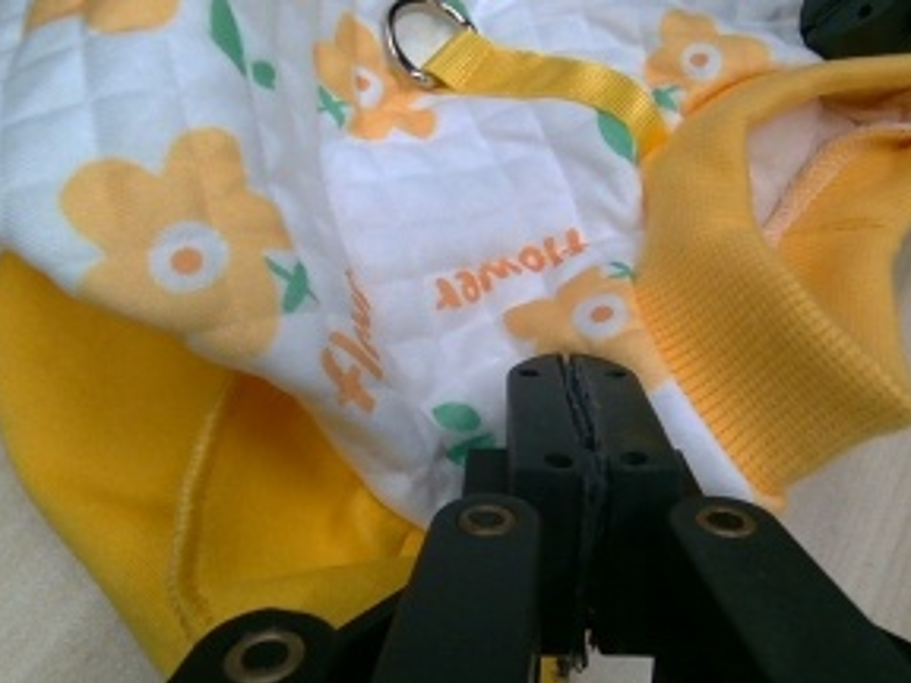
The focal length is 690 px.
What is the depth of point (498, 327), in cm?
10.3
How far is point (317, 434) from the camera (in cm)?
9.8
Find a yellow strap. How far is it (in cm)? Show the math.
Pixel: (476, 67)
Opposite edges: (445, 47), (664, 128)
Size in pixels = √((664 - 445)² + (128 - 47)²) = 233 px
Real size ≈ 4.7 cm
Depth = focal length · real size / size in pixels = 690 · 4.7 / 233 = 13.9 cm
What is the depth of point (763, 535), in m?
0.069
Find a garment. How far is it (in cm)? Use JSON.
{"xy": [213, 188], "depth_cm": 8.2}
